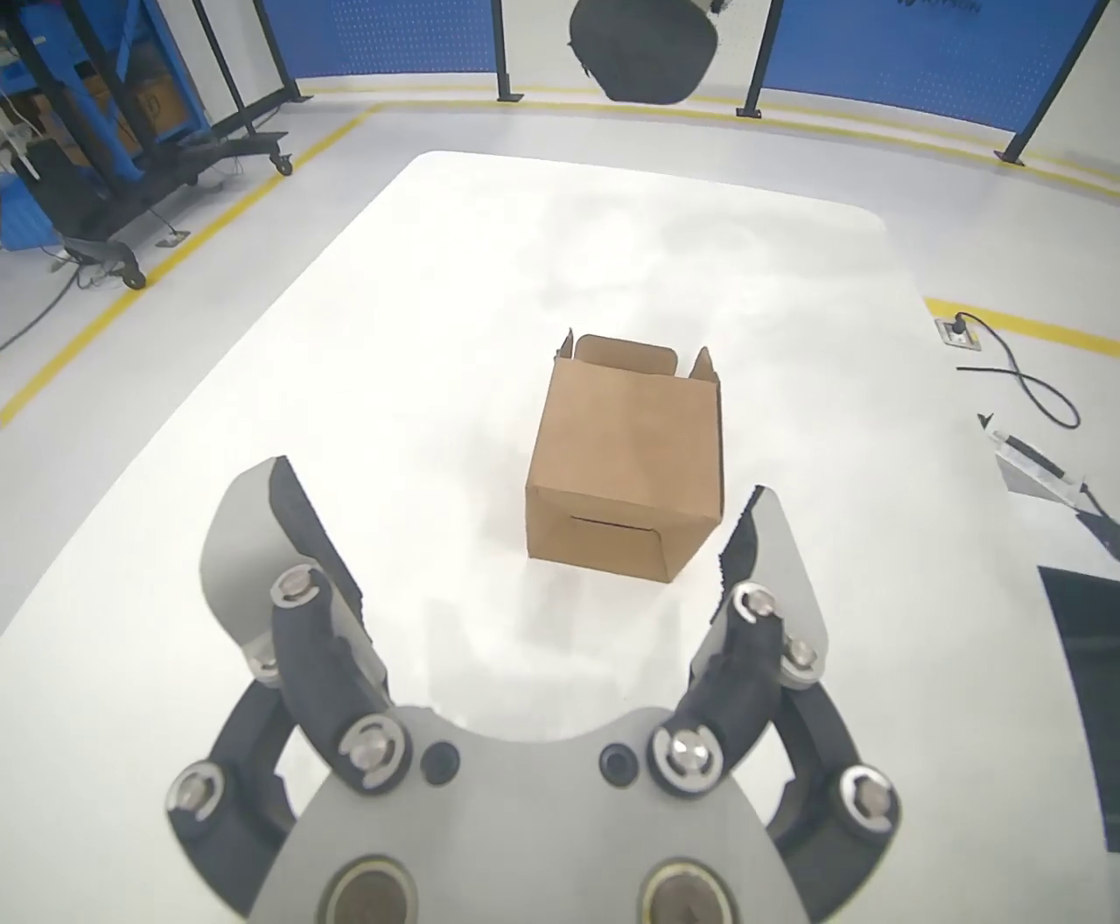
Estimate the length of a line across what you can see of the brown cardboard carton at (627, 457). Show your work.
True size ≈ 8.2 cm
Opposite edges: (535, 447), (722, 469)
Apparent size = √((722 - 535)² + (469 - 447)²) = 188 px
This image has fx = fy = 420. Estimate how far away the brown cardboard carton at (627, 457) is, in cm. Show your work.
Distance from the camera = focal length × true size / apparent size = 420 × 8.2 / 188 = 18.3 cm
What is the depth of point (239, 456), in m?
0.28
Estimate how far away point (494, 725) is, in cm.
19.2
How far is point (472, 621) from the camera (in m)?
0.22
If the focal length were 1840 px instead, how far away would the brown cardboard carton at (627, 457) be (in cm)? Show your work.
Distance from the camera = focal length × true size / apparent size = 1840 × 8.2 / 188 = 80.3 cm
